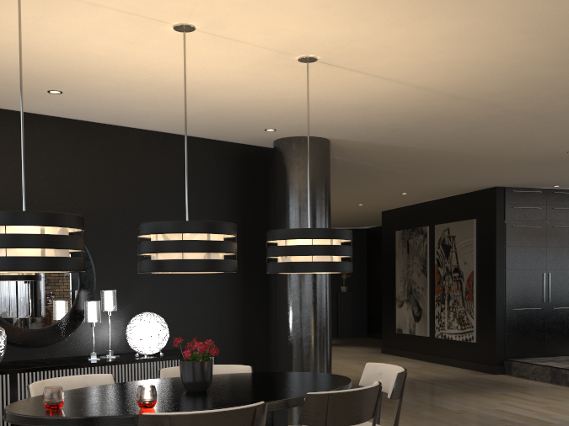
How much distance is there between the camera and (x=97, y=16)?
13.1 feet

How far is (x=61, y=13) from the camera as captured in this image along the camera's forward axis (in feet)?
13.0

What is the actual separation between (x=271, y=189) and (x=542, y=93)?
2917mm

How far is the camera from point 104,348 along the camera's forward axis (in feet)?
20.6

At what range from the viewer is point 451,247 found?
1191 cm

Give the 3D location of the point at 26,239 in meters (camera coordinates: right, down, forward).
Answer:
(-1.11, 0.12, 3.22)

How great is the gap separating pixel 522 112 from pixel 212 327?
3.34 meters

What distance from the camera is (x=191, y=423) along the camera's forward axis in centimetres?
309

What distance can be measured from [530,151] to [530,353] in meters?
3.97

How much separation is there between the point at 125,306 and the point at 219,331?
1.05 meters

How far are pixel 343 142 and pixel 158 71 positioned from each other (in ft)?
9.38

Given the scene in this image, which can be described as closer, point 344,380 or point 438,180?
point 344,380

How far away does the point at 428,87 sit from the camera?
5.47m

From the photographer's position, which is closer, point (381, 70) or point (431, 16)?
point (431, 16)

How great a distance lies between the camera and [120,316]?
6.41m

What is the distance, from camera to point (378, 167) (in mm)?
9033

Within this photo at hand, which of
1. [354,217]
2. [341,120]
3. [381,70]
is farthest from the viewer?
[354,217]

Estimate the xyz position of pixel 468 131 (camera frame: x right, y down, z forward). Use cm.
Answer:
(169, -73, 702)

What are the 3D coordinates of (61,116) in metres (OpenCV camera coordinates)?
(-1.82, -0.78, 6.23)

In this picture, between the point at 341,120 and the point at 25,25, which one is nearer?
the point at 25,25

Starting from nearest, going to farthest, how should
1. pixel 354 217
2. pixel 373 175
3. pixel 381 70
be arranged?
pixel 381 70 < pixel 373 175 < pixel 354 217

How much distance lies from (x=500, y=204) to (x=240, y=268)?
5.09 meters

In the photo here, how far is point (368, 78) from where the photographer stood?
5213 mm
